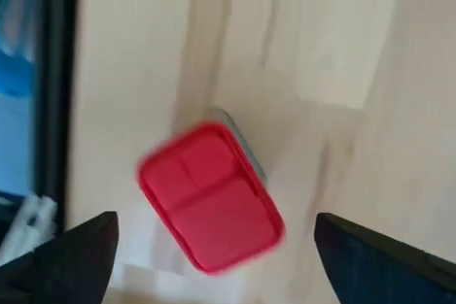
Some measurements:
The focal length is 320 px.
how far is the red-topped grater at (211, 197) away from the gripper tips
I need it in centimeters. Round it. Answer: Approximately 3 cm
